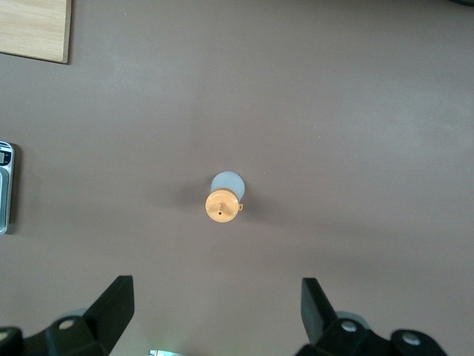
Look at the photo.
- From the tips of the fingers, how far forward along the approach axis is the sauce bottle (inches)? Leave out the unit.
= 11.4
